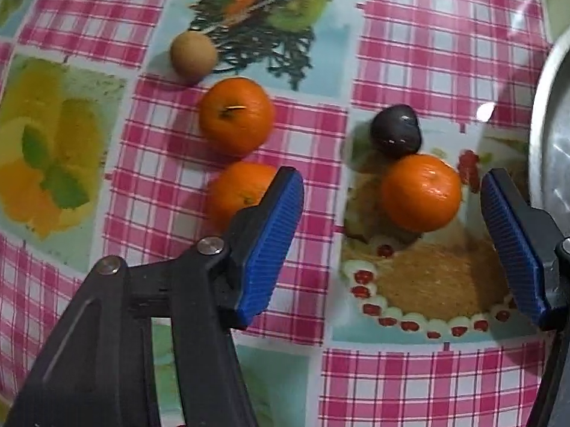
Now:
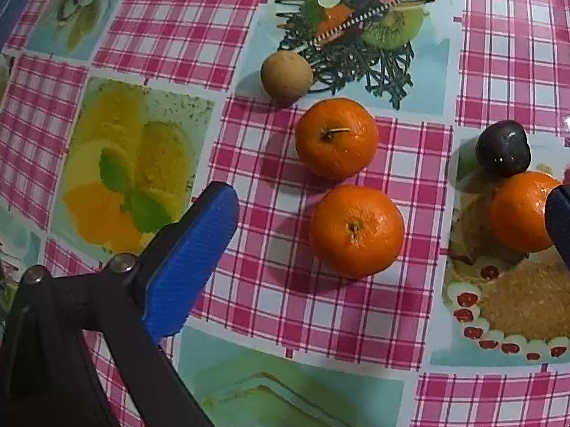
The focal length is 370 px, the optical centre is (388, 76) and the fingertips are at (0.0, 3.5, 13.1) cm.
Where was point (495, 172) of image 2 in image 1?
[387, 154]
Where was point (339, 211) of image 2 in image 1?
[234, 185]
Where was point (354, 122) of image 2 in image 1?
[251, 101]
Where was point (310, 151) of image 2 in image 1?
[211, 128]
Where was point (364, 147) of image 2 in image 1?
[259, 124]
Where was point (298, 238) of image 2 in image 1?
[201, 213]
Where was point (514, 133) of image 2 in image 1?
[406, 117]
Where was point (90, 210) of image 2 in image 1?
[14, 188]
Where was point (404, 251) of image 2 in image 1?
[301, 228]
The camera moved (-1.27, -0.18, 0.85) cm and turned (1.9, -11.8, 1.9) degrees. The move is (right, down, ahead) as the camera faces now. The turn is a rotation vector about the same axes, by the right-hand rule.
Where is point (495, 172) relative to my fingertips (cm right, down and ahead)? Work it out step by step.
Same point in image 1: (387, 154)
Lens distortion: too large to triangulate
Depth by eye ≈ 15.8 cm
Right of the camera ≈ 4.8 cm
Down from the camera ≈ 4.4 cm
From the fingertips = (right, down, depth) - fingertips = (4.8, 4.4, 15.8) - (0.0, 3.5, 13.1) = (4.8, 0.9, 2.7) cm
Between the fingers? no
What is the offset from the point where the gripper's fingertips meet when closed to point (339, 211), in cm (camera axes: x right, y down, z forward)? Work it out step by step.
Same point in image 1: (234, 185)
Lens distortion: too large to triangulate
Depth by eye ≈ 13.6 cm
Right of the camera ≈ -1.9 cm
Down from the camera ≈ 5.2 cm
From the fingertips = (right, down, depth) - fingertips = (-1.9, 5.2, 13.6) - (0.0, 3.5, 13.1) = (-1.9, 1.7, 0.5) cm
Between the fingers? no
